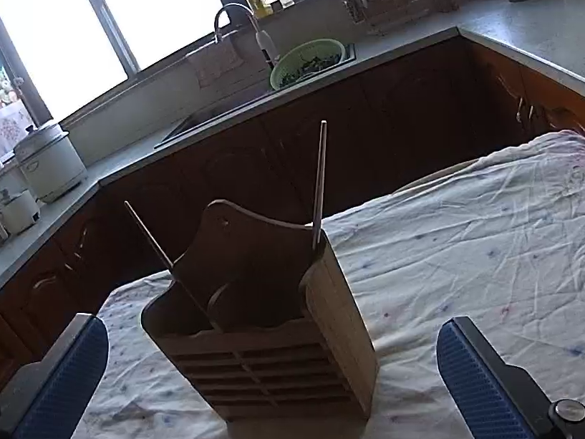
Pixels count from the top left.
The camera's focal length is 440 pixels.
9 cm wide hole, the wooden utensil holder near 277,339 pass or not no
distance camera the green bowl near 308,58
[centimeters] 166.6 cm
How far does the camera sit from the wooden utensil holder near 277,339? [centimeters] 29.0 cm
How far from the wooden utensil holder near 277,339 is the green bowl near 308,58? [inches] 60.0 in
